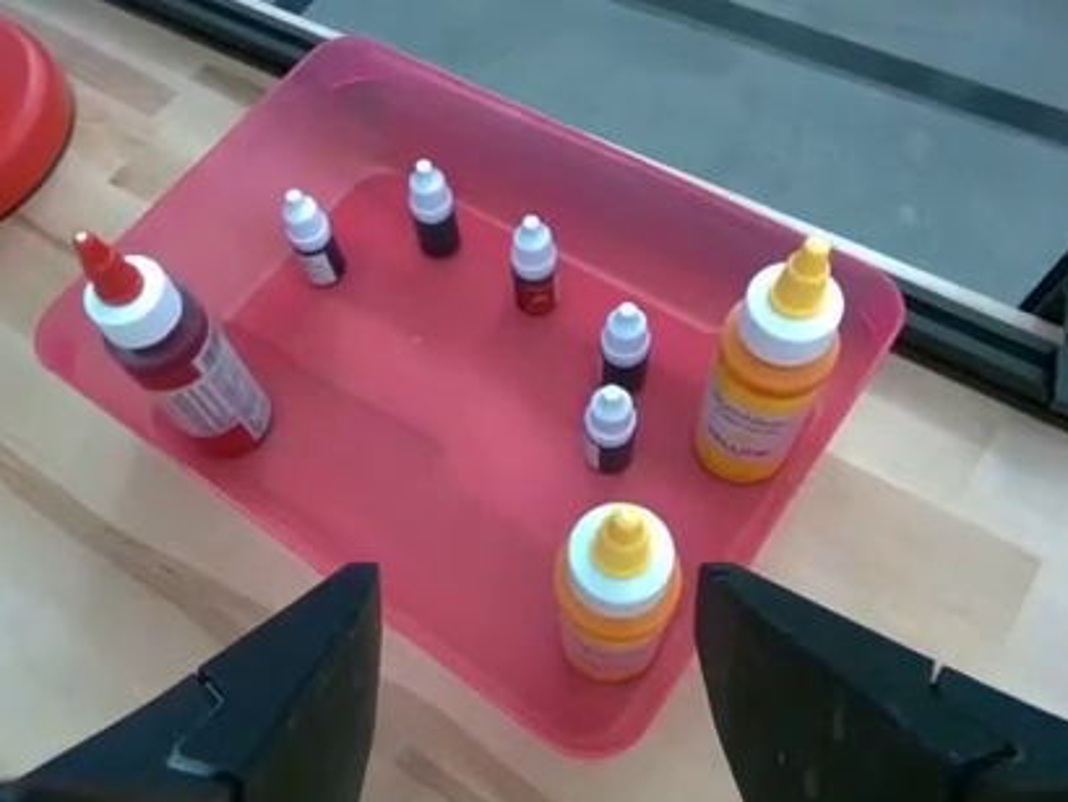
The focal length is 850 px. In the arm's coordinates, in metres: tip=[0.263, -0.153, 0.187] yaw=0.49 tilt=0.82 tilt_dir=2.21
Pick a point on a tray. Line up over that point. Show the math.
Tray: at (431, 496)
Where the gripper would land: (604, 773)
Offset right in the picture: about -0.060 m
Offset up in the picture: about 0.104 m
Picture right, in the arm's axes = (cos(yaw), sin(yaw)) = (cos(0.49), sin(0.49)) = (0.882, 0.471)
Picture up, in the arm's axes = (-sin(yaw), cos(yaw)) = (-0.471, 0.882)
Move = offset right * picture right + offset up * picture up = -0.060 * (0.882, 0.471) + 0.104 * (-0.471, 0.882) = (-0.102, 0.063) m
Target = tip + move = (0.263, -0.153) + (-0.102, 0.063) = (0.161, -0.090) m
Distance to move = sqrt((-0.102)^2 + 0.063^2) = 0.120 m
Lined up before moving (within 0.02 m)? 0.120 >= 0.02, so no
